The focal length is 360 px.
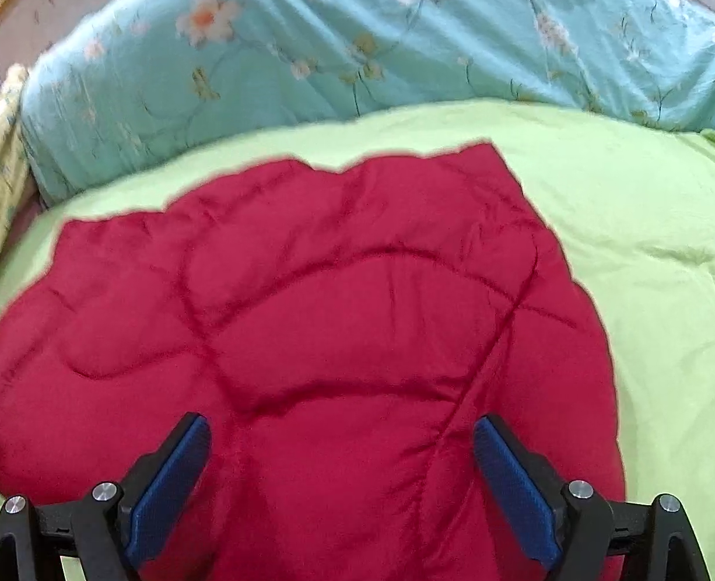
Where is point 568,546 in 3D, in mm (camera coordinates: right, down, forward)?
(42, 49, 48)

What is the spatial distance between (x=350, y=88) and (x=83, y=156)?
55.0 centimetres

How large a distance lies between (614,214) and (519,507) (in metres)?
0.32

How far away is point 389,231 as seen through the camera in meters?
0.17

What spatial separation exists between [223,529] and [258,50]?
57.7 centimetres

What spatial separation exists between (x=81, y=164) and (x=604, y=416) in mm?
865

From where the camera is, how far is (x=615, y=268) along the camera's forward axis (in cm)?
23.6

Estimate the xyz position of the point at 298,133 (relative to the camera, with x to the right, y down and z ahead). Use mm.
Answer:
(-88, -243, 513)

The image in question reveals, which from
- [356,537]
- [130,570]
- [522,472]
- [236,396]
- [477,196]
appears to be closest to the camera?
[130,570]

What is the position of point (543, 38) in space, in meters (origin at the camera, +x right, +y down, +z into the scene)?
(0.297, -0.403, 0.408)

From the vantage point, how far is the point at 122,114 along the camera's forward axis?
1.614 ft

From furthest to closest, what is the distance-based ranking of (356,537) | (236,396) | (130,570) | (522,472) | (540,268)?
(540,268) → (236,396) → (356,537) → (522,472) → (130,570)

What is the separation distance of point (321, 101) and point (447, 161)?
0.37 meters

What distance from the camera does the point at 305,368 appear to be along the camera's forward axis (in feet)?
0.43

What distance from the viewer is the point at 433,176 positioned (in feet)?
0.68

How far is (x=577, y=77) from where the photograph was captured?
16.87 inches

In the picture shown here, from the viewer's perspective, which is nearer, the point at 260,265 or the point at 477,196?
the point at 260,265

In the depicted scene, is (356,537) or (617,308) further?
(617,308)

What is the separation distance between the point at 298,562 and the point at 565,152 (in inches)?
18.70

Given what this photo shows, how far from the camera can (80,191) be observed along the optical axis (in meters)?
0.60

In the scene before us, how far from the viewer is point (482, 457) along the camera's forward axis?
0.10 m

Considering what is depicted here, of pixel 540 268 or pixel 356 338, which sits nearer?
pixel 356 338

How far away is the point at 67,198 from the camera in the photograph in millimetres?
611
